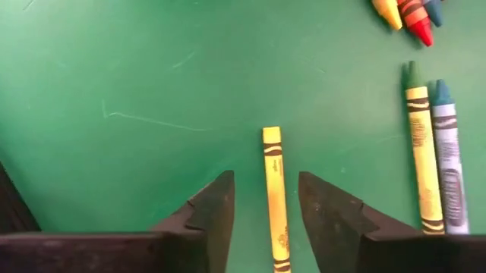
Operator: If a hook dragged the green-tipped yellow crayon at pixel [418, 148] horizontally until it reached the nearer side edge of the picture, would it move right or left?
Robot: right
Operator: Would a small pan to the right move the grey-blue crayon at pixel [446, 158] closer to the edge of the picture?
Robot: no
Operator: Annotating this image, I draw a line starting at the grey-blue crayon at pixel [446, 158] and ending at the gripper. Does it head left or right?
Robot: left
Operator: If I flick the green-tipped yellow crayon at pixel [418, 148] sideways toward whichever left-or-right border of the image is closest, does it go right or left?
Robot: right
